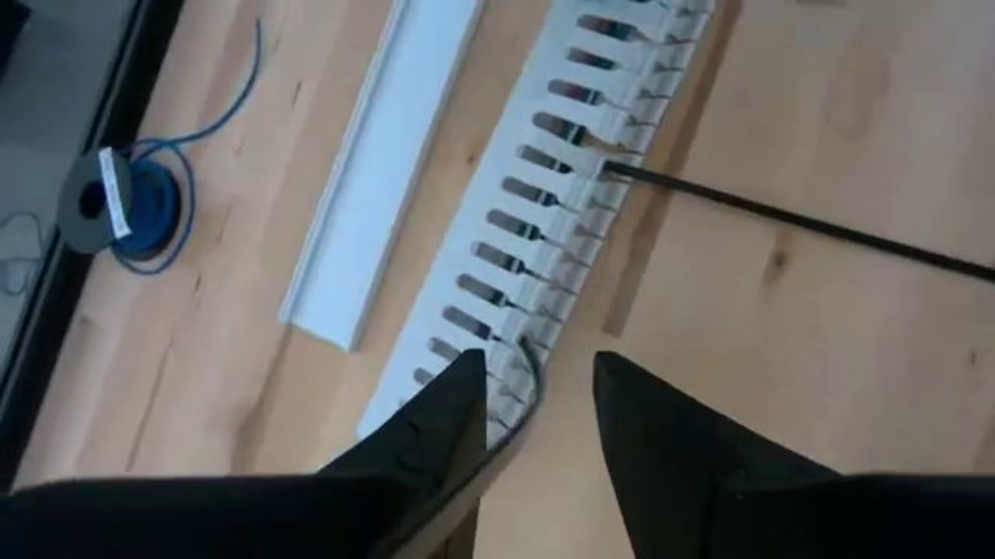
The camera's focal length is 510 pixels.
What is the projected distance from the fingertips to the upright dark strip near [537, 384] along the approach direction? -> 11.2 centimeters
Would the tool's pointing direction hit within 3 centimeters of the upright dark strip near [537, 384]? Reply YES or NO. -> NO
